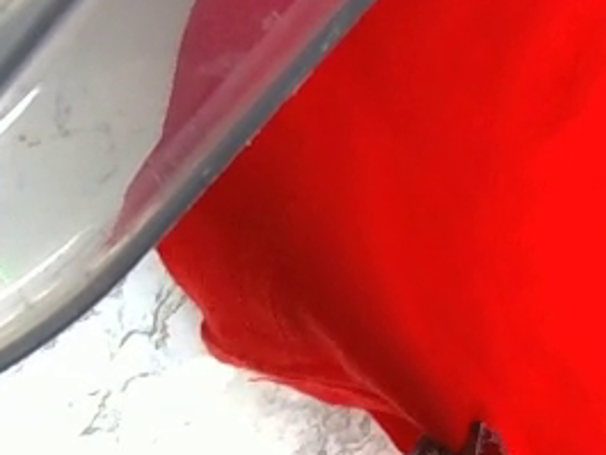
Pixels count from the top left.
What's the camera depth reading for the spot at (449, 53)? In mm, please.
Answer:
168 millimeters or so.
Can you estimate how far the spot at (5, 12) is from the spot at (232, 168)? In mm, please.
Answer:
That's roughly 41 millimeters.
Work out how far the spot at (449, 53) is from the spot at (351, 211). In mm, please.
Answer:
Estimated: 34 millimeters.
